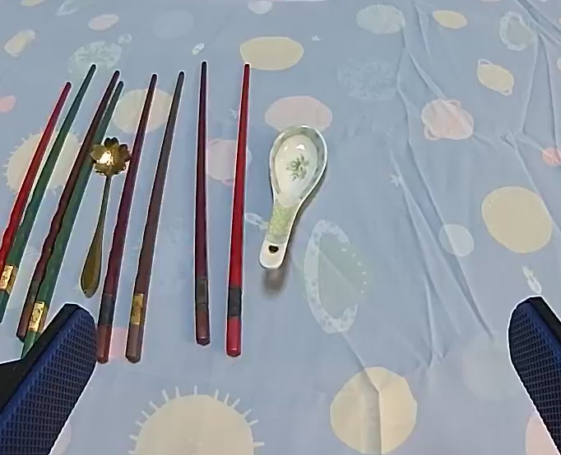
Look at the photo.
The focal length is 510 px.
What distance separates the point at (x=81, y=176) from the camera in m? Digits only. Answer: 0.334
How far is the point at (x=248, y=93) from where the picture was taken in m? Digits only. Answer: 0.379
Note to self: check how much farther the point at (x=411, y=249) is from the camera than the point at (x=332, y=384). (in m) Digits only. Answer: 0.045
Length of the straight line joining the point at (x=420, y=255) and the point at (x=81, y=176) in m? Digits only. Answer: 0.229
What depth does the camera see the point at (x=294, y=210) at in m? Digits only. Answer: 0.303
